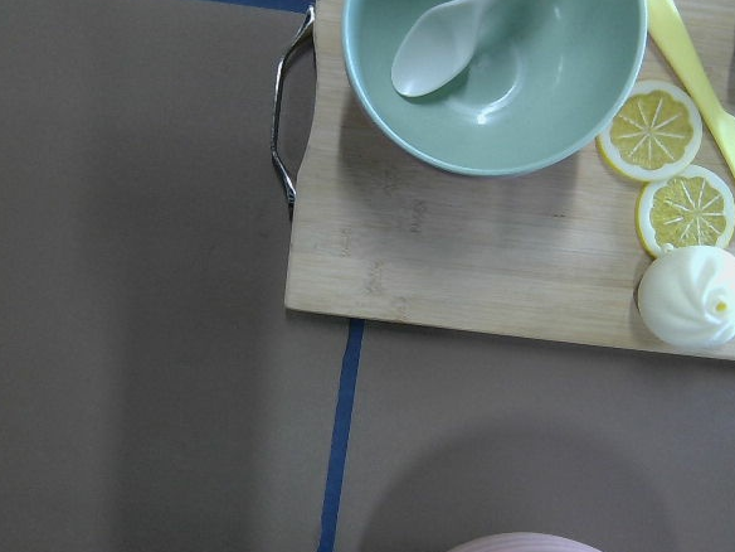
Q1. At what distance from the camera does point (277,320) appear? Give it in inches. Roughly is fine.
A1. about 14 in

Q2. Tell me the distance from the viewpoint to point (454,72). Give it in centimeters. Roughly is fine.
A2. about 30 cm

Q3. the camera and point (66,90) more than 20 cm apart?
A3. yes

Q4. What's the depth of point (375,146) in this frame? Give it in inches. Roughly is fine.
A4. about 13 in

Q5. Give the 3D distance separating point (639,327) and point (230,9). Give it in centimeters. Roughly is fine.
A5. about 30 cm

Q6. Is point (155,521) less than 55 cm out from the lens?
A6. yes

